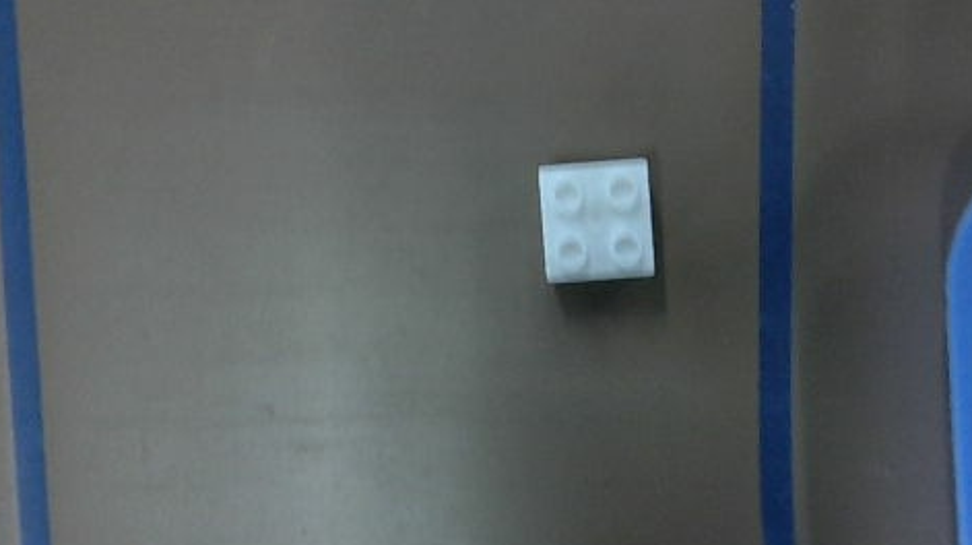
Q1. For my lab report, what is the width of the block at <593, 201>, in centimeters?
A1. 3.1 centimeters

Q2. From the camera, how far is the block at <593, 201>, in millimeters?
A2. 278 millimeters

